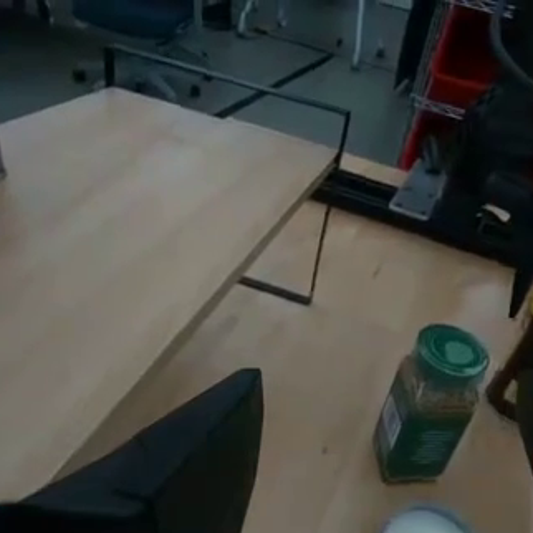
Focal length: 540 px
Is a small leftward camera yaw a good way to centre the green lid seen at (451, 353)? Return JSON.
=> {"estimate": "no"}
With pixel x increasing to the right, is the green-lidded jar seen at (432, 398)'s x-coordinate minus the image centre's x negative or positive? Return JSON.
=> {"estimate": "positive"}
